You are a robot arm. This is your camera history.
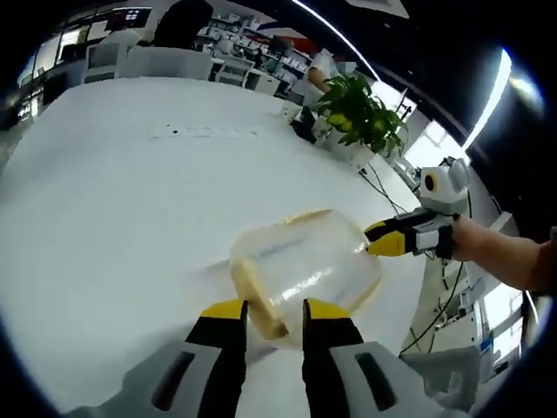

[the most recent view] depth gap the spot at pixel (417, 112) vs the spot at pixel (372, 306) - 366.8 cm
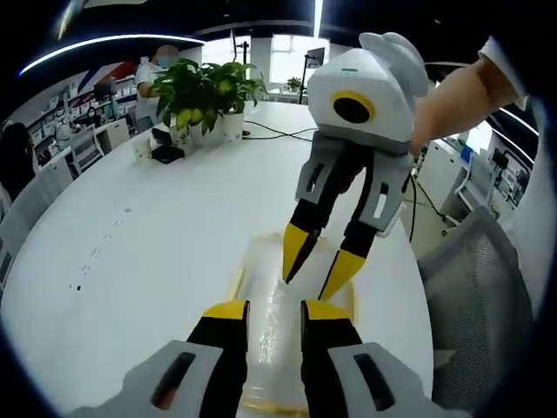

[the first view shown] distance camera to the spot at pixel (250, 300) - 11.7 cm
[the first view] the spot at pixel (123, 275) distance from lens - 12.7 cm
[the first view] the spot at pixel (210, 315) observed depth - 8.1 cm
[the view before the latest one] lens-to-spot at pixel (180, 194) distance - 22.4 cm
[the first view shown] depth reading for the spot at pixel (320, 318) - 8.2 cm
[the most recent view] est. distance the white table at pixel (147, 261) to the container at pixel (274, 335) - 22.1 cm
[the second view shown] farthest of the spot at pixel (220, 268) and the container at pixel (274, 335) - The spot at pixel (220, 268)
